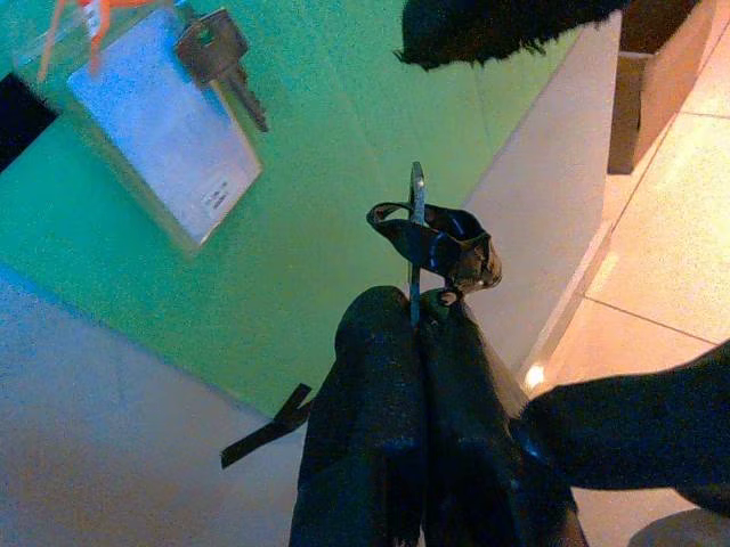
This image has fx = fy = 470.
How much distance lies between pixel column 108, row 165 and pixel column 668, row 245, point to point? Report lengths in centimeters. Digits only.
98.4
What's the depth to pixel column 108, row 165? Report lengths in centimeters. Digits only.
18.2
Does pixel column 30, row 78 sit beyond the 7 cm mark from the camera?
Yes.
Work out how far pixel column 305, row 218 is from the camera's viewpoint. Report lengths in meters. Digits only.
0.279
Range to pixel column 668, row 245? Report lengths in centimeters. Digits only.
89.0
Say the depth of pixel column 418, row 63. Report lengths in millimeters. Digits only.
94
